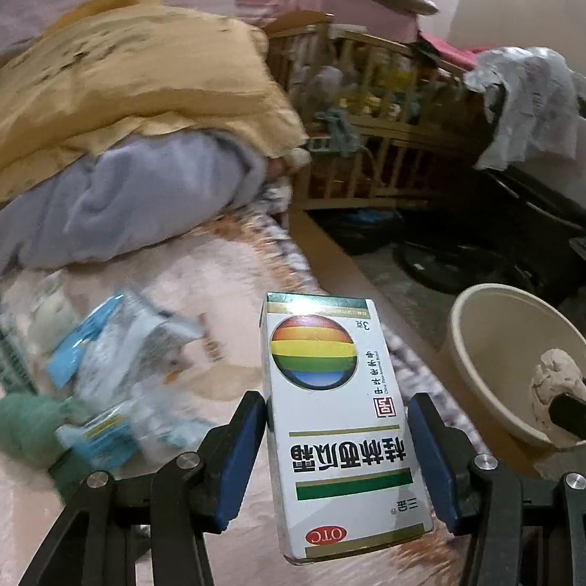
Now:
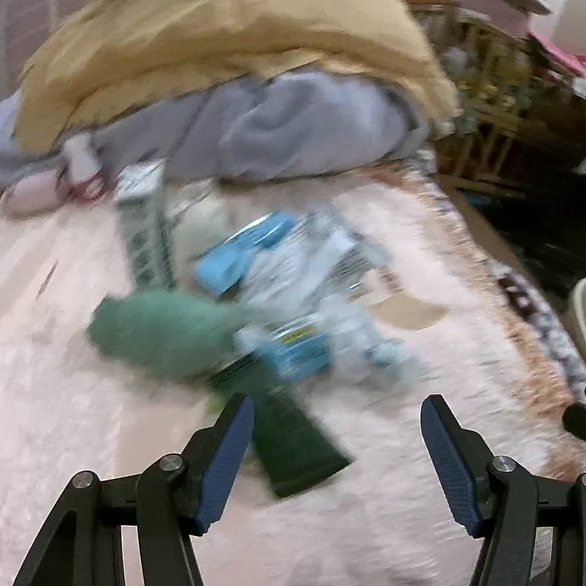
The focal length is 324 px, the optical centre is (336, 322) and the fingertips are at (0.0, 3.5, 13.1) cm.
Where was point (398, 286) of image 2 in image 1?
[219, 354]
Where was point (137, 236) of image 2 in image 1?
out of view
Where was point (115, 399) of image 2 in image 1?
[7, 487]
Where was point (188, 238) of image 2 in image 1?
[41, 335]
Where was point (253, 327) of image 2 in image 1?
[69, 425]
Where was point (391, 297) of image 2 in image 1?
[212, 368]
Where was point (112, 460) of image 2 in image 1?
[11, 538]
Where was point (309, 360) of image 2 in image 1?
[118, 448]
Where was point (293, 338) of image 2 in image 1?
[97, 432]
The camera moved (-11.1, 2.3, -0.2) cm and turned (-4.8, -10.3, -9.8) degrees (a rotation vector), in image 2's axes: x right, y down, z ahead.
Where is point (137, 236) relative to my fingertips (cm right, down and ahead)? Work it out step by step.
Match in image 1: out of view, so can't triangulate
Depth ≈ 18.9 cm
Right of the camera ≈ -13.9 cm
Down from the camera ≈ -6.0 cm
Offset = (right, down, depth) - fingertips = (-13.9, -6.0, 18.9) - (0.0, 3.5, 13.1) = (-13.9, -9.5, 5.8) cm
Between the fingers? no
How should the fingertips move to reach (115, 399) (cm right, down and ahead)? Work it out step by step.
Match in image 1: (7, 487)
Lens distortion: too large to triangulate
Depth ≈ 19.6 cm
Right of the camera ≈ -16.6 cm
Down from the camera ≈ 5.8 cm
Offset = (right, down, depth) - fingertips = (-16.6, 5.8, 19.6) - (0.0, 3.5, 13.1) = (-16.6, 2.3, 6.5) cm
Between the fingers? no
